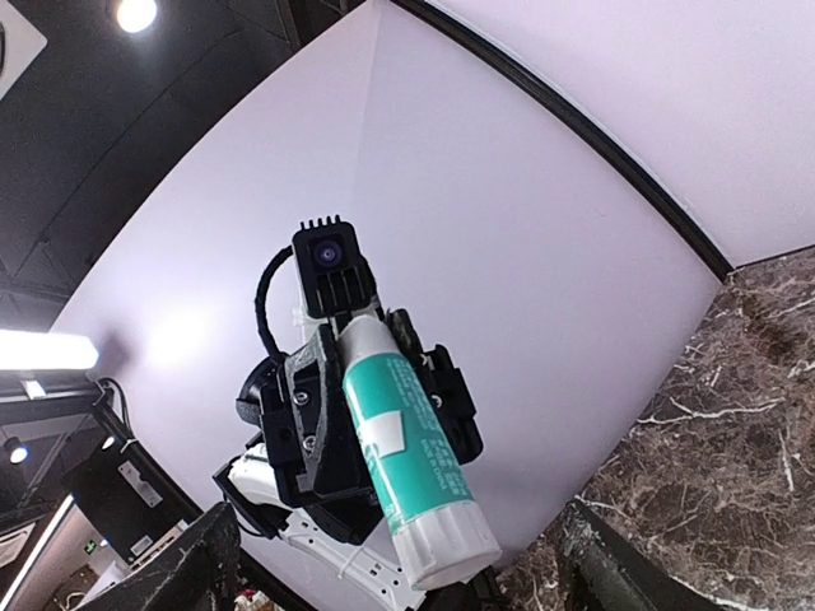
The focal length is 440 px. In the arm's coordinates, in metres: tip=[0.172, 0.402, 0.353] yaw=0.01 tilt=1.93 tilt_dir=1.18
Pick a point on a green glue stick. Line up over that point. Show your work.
Green glue stick: at (446, 544)
Going straight down, the gripper lands at: (401, 531)
Gap right in the image ~ 0.006 m
Gap up in the image ~ -0.005 m
Image right, in the arm's axes = (cos(yaw), sin(yaw)) = (cos(0.01), sin(0.01)) = (1.000, 0.010)
Image up, in the arm's axes = (-sin(yaw), cos(yaw)) = (-0.010, 1.000)
Move = gap right * image right + gap up * image up = 0.006 * (1.000, 0.010) + (-0.005) * (-0.010, 1.000) = (0.006, -0.005) m
New position = tip + move = (0.172, 0.402) + (0.006, -0.005) = (0.178, 0.397) m
Length of the move = sqrt(0.006**2 + (-0.005)**2) = 0.008 m
Already lined up (within 0.02 m)? 0.008 < 0.02, so yes
